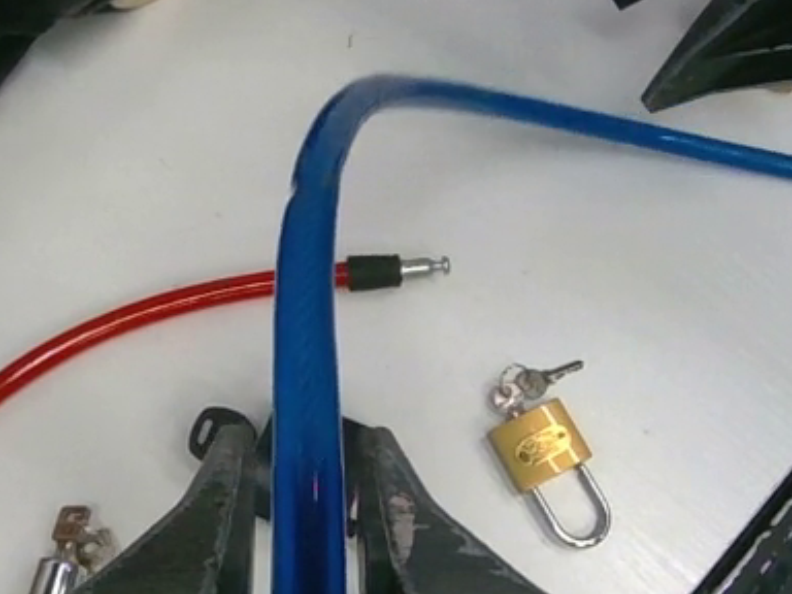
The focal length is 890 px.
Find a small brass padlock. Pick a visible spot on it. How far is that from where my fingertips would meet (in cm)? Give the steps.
Where the fingertips would meet: pixel (313, 440), depth ≈ 14.9 cm
Small brass padlock: pixel (539, 444), depth ≈ 39.7 cm
Ahead = object depth − fingertip depth = 39.7 − 14.9 = 24.8 cm
Right of the fingertips ≈ 9.7 cm
Down from the fingertips ≈ 3.3 cm
Straight-line distance = √(ahead² + right² + down²) = √(24.8² + 9.7² + 3.3²) = 26.8 cm
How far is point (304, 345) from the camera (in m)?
0.142
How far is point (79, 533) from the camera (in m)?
0.387
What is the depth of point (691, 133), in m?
0.461
